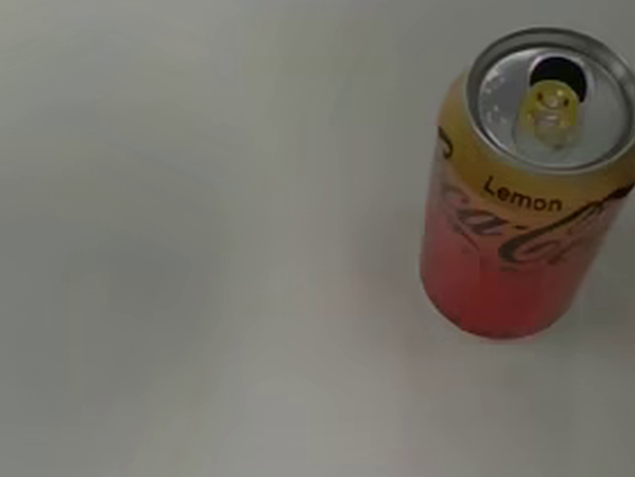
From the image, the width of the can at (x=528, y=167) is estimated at 0.06 m.
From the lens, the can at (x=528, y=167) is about 0.26 m away.
